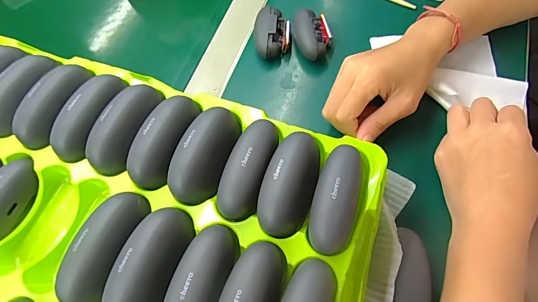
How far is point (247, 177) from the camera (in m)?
0.209
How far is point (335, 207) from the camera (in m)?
0.198
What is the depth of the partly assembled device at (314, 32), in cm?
37.1
